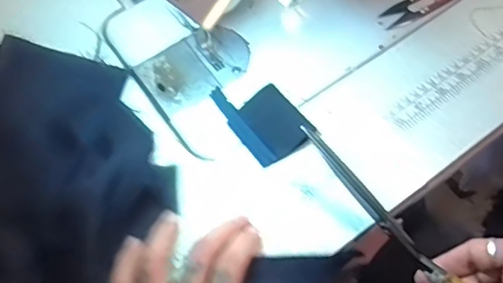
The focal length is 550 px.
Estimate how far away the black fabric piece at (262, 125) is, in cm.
45.8
